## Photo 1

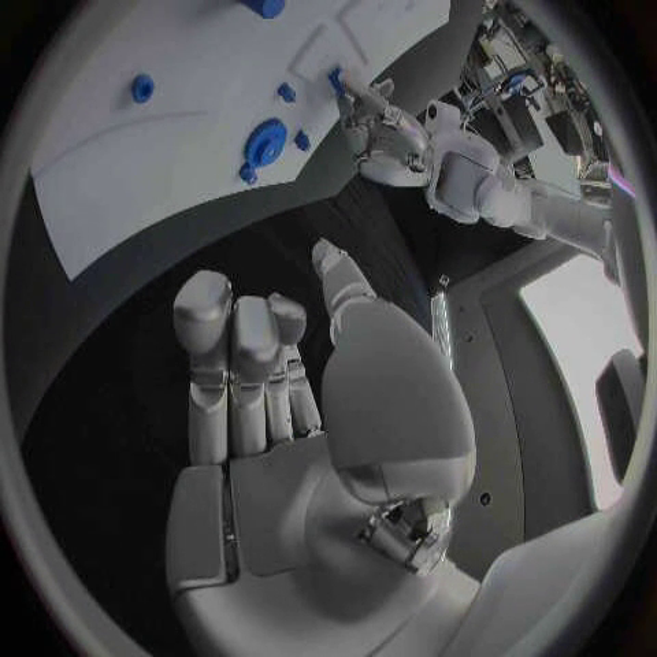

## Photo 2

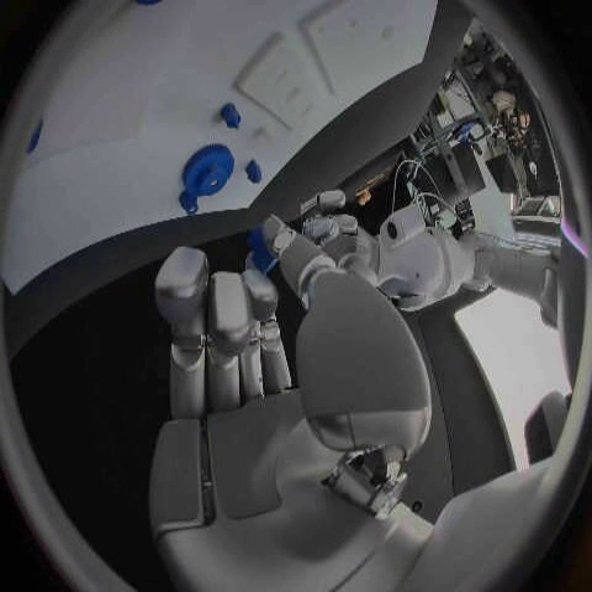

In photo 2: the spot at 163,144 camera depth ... 0.09 meters
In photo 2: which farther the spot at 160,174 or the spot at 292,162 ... The spot at 292,162
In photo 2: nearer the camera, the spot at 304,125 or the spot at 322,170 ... The spot at 304,125
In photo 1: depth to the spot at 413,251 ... 2.31 meters
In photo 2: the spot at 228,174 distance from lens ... 0.17 meters
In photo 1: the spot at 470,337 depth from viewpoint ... 1.68 meters
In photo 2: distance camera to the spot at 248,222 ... 0.43 meters
